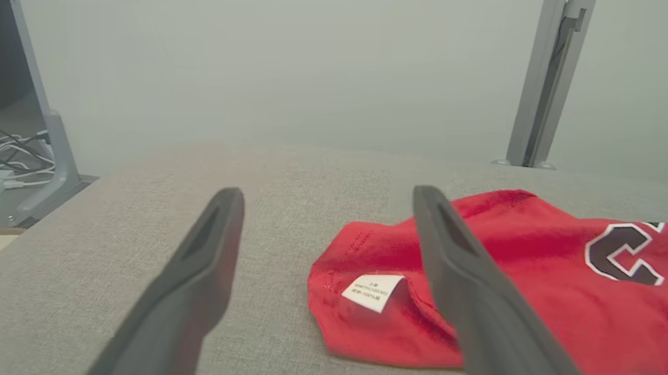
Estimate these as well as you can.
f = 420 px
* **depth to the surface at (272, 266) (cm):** 31
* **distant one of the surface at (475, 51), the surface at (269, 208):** surface at (475, 51)
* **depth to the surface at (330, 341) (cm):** 24
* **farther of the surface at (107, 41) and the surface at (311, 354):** surface at (107, 41)
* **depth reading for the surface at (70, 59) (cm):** 85
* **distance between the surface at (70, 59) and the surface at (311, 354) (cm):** 88
